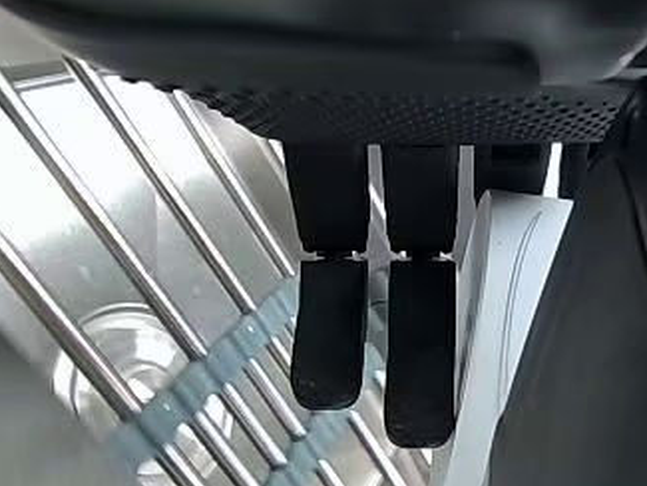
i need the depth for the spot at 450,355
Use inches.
That's 5.4 in.

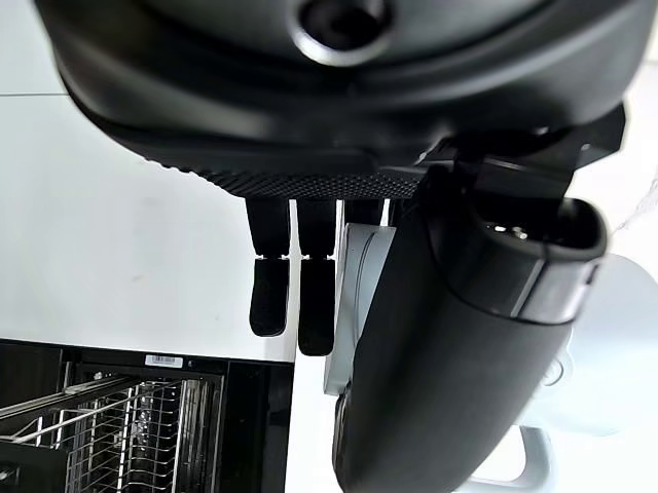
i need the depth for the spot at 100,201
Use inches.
That's 19.3 in.

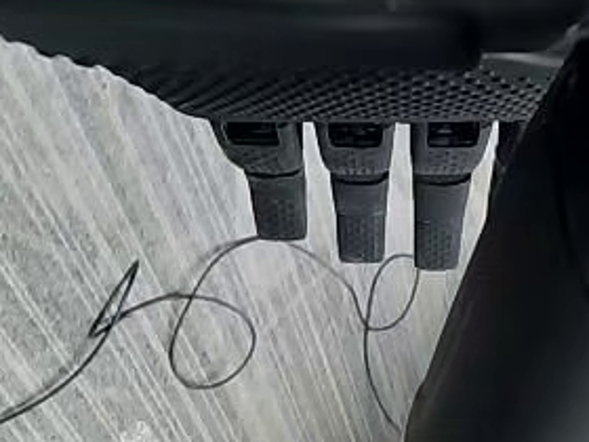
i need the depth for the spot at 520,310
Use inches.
That's 2.3 in.

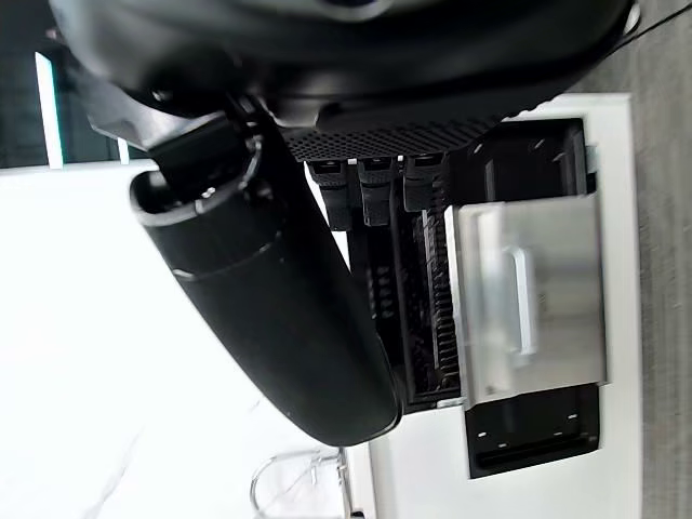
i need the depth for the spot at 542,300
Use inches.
That's 17.8 in.

